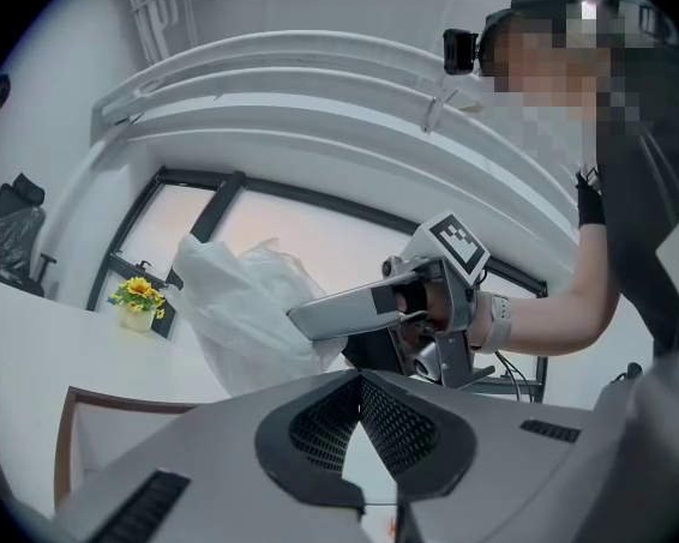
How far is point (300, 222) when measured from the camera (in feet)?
3.602

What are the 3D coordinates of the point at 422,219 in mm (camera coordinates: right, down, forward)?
(521, -333, 1054)

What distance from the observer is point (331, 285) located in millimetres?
968

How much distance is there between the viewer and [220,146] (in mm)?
936

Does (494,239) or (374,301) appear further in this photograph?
(494,239)

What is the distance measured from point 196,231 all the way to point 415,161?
1354 millimetres

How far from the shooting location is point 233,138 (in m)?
0.901

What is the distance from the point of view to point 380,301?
137 mm

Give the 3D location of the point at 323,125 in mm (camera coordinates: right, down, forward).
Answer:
(-109, -840, 892)

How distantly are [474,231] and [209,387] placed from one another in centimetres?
179.3

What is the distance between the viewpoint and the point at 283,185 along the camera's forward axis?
113.1cm

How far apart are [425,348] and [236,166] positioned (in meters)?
1.438

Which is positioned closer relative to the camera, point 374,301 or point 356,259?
point 374,301

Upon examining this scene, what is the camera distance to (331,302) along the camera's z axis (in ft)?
0.447

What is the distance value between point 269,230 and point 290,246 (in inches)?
7.09

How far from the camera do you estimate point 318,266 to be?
1.002 m
